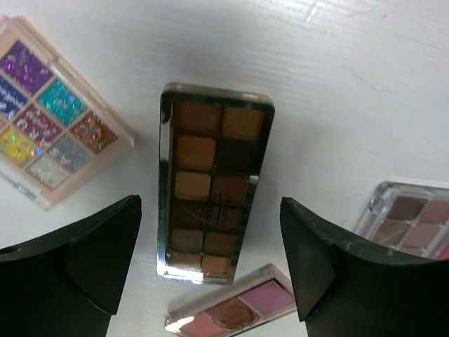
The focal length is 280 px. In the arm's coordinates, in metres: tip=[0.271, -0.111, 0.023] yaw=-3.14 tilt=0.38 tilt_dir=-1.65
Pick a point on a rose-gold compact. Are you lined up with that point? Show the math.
Rose-gold compact: pixel (231, 312)
Spot straight below the gripper: (209, 195)
Error right in the image: about 0.015 m
Error up in the image: about -0.112 m
Image right, in the arm's axes = (cos(yaw), sin(yaw)) = (cos(-3.14), sin(-3.14)) = (-1.000, -0.002)
Image up, in the arm's axes = (-sin(yaw), cos(yaw)) = (0.002, -1.000)
Move = error right * image right + error up * image up = 0.015 * (-1.000, -0.002) + (-0.112) * (0.002, -1.000) = (-0.015, 0.112) m
Target = tip + move = (0.271, -0.111) + (-0.015, 0.112) = (0.256, 0.001) m
Length of the move = sqrt((-0.015)^2 + 0.112^2) = 0.113 m
Lined up (within 0.02 m)? 0.113 >= 0.02, so no
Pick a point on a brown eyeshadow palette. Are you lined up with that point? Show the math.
Brown eyeshadow palette: pixel (214, 189)
Spot straight below the gripper: (209, 195)
Error right in the image: about 0.002 m
Error up in the image: about 0.004 m
Image right, in the arm's axes = (cos(yaw), sin(yaw)) = (cos(-3.14), sin(-3.14)) = (-1.000, -0.002)
Image up, in the arm's axes = (-sin(yaw), cos(yaw)) = (0.002, -1.000)
Move = error right * image right + error up * image up = 0.002 * (-1.000, -0.002) + 0.004 * (0.002, -1.000) = (-0.002, -0.004) m
Target = tip + move = (0.271, -0.111) + (-0.002, -0.004) = (0.269, -0.115) m
Length of the move = sqrt((-0.002)^2 + (-0.004)^2) = 0.004 m
Lined up (within 0.02 m)? 0.004 < 0.02, so yes
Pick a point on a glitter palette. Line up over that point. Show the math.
Glitter palette: pixel (49, 126)
Spot straight below the gripper: (209, 195)
Error right in the image: about -0.080 m
Error up in the image: about 0.040 m
Image right, in the arm's axes = (cos(yaw), sin(yaw)) = (cos(-3.14), sin(-3.14)) = (-1.000, -0.002)
Image up, in the arm's axes = (-sin(yaw), cos(yaw)) = (0.002, -1.000)
Move = error right * image right + error up * image up = -0.080 * (-1.000, -0.002) + 0.040 * (0.002, -1.000) = (0.080, -0.040) m
Target = tip + move = (0.271, -0.111) + (0.080, -0.040) = (0.351, -0.151) m
Length of the move = sqrt(0.080^2 + (-0.040)^2) = 0.089 m
Lined up before the move (within 0.02 m)? 0.089 >= 0.02, so no
